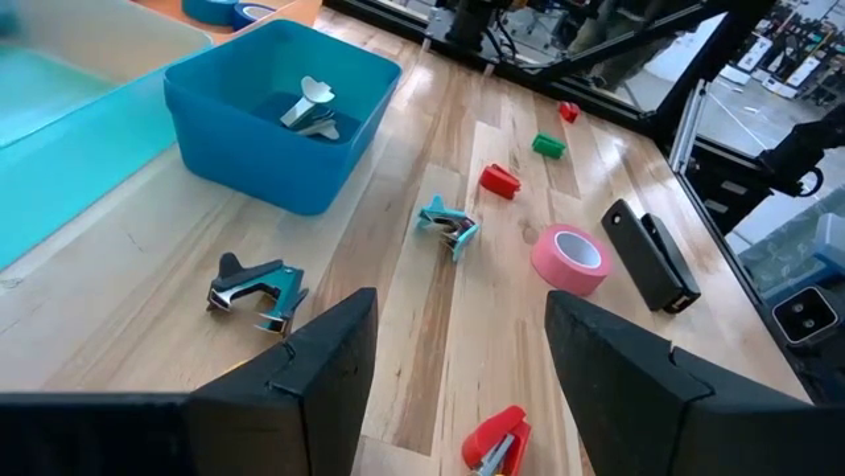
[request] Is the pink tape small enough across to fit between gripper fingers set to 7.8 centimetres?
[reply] yes
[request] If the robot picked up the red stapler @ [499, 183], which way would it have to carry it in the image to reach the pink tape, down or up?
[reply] down
